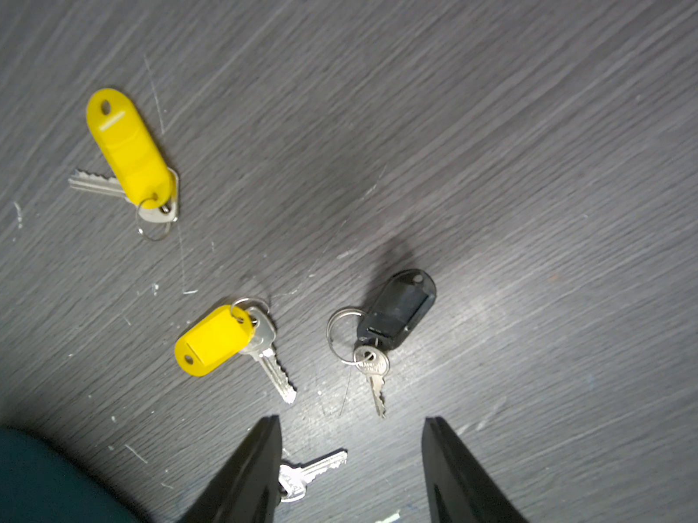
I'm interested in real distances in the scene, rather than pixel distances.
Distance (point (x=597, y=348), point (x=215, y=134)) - 8 inches.
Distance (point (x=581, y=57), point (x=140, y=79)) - 7 inches.
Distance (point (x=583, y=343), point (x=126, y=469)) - 11 inches.
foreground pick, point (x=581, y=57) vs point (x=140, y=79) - Point (x=581, y=57).
